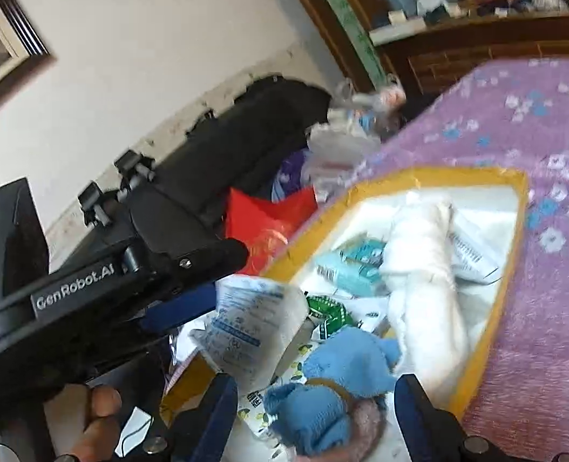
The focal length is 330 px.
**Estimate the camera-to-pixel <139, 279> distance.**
110 mm

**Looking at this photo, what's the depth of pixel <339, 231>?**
332 mm

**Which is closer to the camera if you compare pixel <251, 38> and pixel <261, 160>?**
pixel <261, 160>

